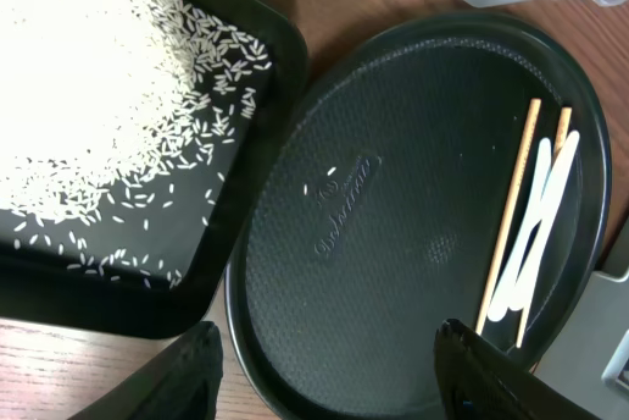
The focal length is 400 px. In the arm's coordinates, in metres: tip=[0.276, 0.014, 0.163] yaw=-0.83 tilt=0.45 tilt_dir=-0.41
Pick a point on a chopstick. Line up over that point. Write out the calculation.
Chopstick: at (534, 110)
Spot straight below the gripper: (217, 186)
Gap right in the image ≈ 0.257 m
Gap up in the image ≈ 0.043 m
Image right, in the arm's axes = (cos(yaw), sin(yaw)) = (cos(-0.83), sin(-0.83)) = (0.675, -0.738)
Image up, in the arm's axes = (-sin(yaw), cos(yaw)) = (0.738, 0.675)
Move = gap right · image right + gap up · image up = 0.257 · (0.675, -0.738) + 0.043 · (0.738, 0.675) = (0.205, -0.161) m
New position = tip + move = (0.276, 0.014) + (0.205, -0.161) = (0.481, -0.147) m
Distance to move = √(0.205² + (-0.161)²) = 0.261 m
Lined up before moving (within 0.02 m)? 0.261 ≥ 0.02, so no
